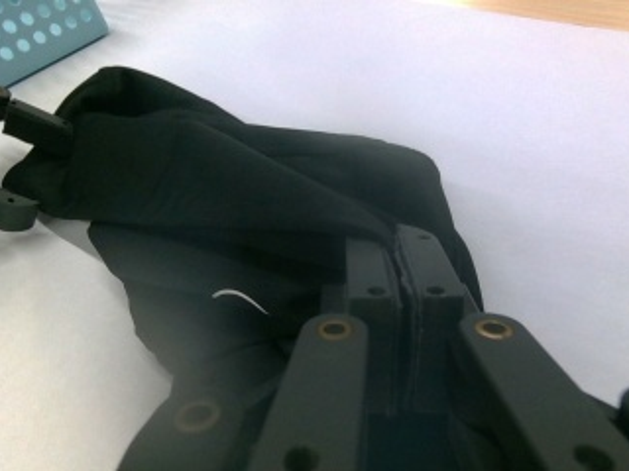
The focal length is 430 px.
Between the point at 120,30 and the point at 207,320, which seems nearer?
the point at 207,320

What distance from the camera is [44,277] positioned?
0.225m

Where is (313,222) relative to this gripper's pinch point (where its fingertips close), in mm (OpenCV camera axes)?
(-18, -11, 43)

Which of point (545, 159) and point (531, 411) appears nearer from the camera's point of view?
point (531, 411)

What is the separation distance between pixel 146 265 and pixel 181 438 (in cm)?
16.0

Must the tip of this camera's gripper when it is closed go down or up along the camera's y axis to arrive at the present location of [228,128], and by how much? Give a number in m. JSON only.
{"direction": "up", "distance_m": 0.055}

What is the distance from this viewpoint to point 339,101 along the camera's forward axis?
10.76 inches

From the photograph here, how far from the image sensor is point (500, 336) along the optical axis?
6.7 centimetres

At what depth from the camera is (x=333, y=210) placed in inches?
5.91

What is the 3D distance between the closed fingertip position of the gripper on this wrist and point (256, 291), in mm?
74

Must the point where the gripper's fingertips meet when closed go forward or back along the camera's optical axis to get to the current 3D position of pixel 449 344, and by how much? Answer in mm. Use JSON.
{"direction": "back", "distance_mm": 35}

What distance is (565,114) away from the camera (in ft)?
0.734

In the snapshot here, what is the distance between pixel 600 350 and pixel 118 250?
0.210 metres

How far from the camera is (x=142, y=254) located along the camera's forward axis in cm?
20.4

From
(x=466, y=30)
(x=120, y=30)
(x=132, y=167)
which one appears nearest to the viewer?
(x=132, y=167)

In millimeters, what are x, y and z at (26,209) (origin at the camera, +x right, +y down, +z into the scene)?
(-146, -14, 229)

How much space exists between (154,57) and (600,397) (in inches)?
15.13

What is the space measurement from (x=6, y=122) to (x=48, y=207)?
62 millimetres

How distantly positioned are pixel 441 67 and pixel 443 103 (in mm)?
41

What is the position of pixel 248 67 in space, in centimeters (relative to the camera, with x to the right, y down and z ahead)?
(-4.9, -12.6, 32.5)

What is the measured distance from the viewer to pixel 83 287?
0.215 metres

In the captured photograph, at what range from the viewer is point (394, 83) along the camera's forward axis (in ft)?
0.901

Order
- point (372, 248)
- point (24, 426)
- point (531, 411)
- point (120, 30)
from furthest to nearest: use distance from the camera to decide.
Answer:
1. point (120, 30)
2. point (24, 426)
3. point (372, 248)
4. point (531, 411)

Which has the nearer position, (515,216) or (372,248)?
(372,248)

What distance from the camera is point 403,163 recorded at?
17.0 centimetres

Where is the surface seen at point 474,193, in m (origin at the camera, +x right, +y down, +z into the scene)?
(0.078, -0.020, 0.201)

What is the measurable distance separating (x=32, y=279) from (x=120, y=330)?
2.68 inches
